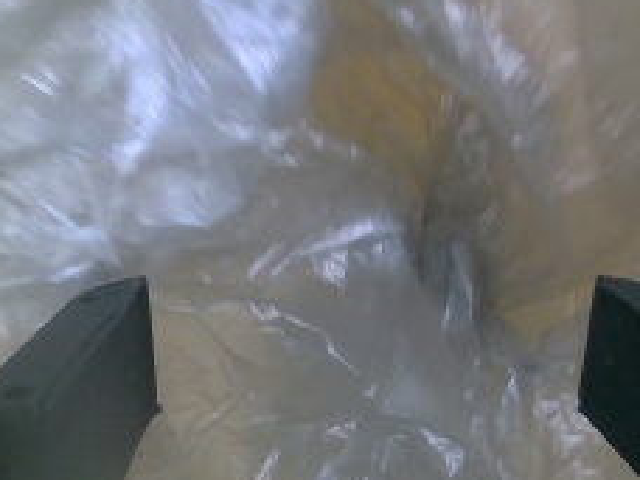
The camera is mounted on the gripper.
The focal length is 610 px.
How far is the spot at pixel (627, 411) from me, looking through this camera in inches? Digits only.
3.6

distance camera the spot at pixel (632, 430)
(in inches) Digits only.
3.5

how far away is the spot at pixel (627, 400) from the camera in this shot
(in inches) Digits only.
3.6

